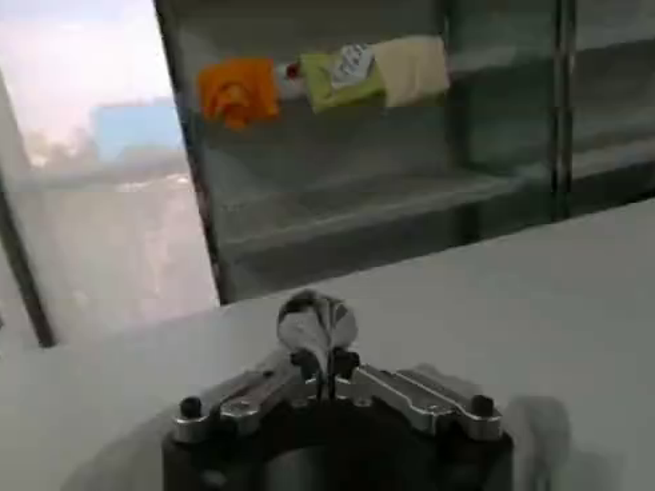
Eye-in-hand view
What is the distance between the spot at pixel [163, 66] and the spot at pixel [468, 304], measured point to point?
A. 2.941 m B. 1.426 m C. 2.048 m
B
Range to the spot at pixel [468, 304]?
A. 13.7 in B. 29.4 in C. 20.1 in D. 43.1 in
C
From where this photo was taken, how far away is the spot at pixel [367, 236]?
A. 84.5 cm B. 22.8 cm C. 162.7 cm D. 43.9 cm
C
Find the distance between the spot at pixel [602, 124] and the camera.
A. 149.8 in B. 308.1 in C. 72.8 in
C
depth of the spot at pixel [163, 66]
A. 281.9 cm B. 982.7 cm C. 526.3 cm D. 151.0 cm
D
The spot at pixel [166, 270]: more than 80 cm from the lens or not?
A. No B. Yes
B
